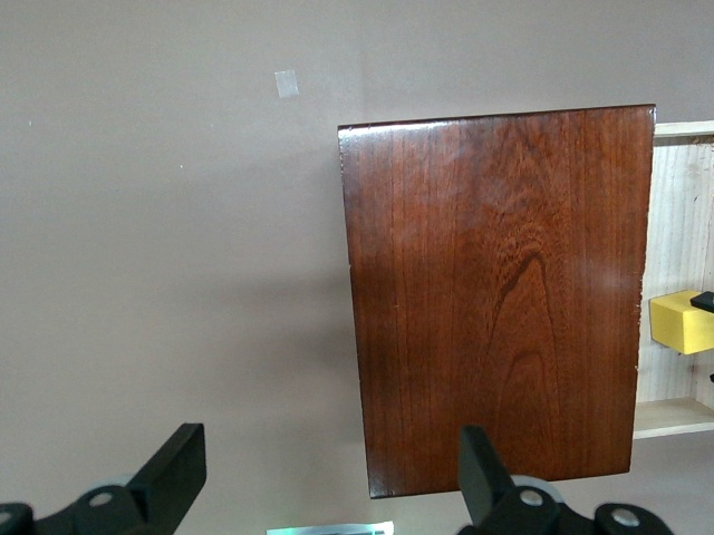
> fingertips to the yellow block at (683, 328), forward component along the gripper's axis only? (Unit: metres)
About 0.270 metres.
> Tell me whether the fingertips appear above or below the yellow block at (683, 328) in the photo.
The fingertips appear below the yellow block at (683, 328) in the photo.
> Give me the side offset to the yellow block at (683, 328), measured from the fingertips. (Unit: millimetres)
337 millimetres to the right, more or less.
